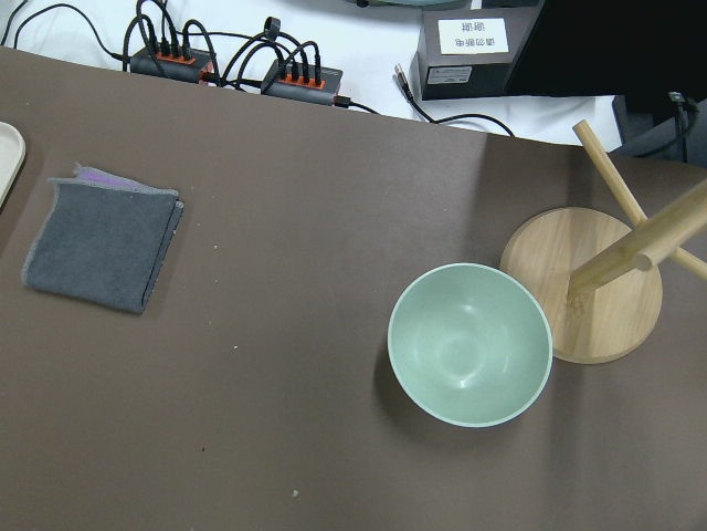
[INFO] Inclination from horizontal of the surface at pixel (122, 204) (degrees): 2 deg
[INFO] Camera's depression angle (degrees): 73 deg
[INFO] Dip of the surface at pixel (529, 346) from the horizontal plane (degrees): 58 deg
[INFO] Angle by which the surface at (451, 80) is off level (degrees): 87 deg
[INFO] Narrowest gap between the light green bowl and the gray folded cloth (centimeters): 23 cm
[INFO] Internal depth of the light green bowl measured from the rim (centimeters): 5 cm
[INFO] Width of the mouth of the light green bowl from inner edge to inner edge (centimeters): 13 cm
